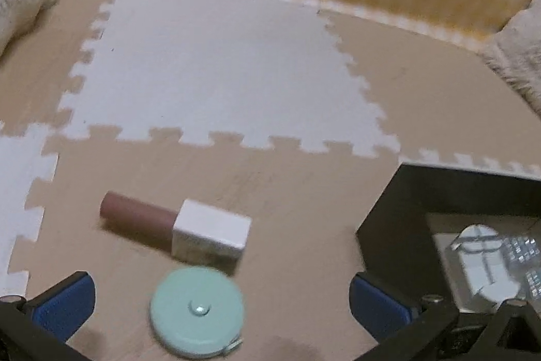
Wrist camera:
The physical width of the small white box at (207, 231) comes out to 39mm.
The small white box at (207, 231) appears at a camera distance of 202mm.
